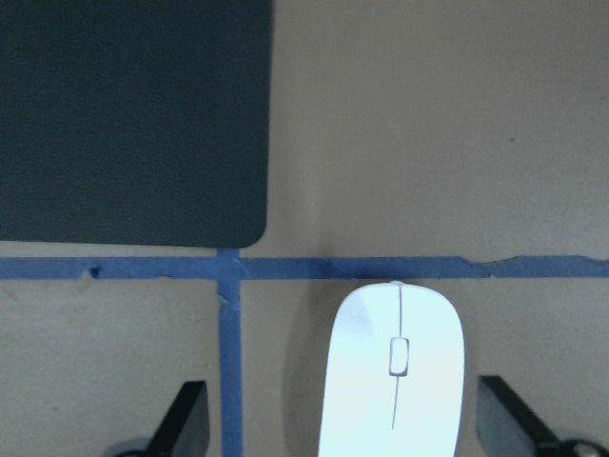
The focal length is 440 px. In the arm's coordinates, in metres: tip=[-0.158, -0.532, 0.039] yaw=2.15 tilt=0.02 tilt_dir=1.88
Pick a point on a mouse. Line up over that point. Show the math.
Mouse: pixel (396, 352)
Spot straight below the gripper: (334, 362)
Gap right in the image ≈ 0.025 m
Gap up in the image ≈ 0.004 m
Image right, in the arm's axes = (cos(yaw), sin(yaw)) = (cos(2.15), sin(2.15)) = (-0.547, 0.837)
Image up, in the arm's axes = (-sin(yaw), cos(yaw)) = (-0.837, -0.547)
Move = gap right × image right + gap up × image up = 0.025 × (-0.547, 0.837) + 0.004 × (-0.837, -0.547) = (-0.017, 0.019) m
Goal = tip + move = (-0.158, -0.532) + (-0.017, 0.019) = (-0.175, -0.513) m
Distance to move = √((-0.017)² + 0.019²) = 0.025 m
Already lined up (within 0.02 m)? 0.025 ≥ 0.02, so no
